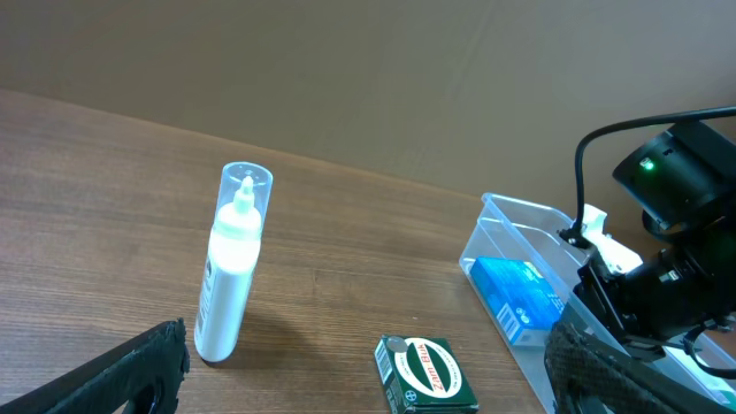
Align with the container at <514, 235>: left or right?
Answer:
To bring the tool in line with the container at <514, 235>, nudge it right.
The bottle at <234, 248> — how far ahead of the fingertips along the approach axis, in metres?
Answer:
In the pointing direction, the distance still to close between the jaws and the bottle at <234, 248> is 0.115 m.
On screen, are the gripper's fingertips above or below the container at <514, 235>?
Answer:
The gripper's fingertips appear below the container at <514, 235> in the picture.
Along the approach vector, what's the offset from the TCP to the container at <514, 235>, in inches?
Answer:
Along the gripper's pointing direction, the container at <514, 235> lies ahead of the fingertips by 10.7 in.
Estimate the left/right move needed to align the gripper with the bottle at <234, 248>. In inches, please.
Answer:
Centering the tool tip on the bottle at <234, 248> calls for a sideways translation of 3.1 in to the left.
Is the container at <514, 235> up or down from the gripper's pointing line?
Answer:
In gripper coordinates, the vertical direction toward the container at <514, 235> is down.
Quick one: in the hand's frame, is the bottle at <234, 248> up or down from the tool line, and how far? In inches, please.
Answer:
In gripper coordinates, the vertical correction needed to align with the bottle at <234, 248> is 1.8 in down.
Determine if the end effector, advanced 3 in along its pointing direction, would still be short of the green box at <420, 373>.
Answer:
yes
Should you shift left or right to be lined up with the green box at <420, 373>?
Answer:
Measured against the claw, the green box at <420, 373> lies right.
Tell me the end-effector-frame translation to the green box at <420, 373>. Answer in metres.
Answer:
Using the gripper's own axes, the move from the fingertips to the green box at <420, 373> is 0.039 m to the right, 0.163 m down and 0.127 m forward.
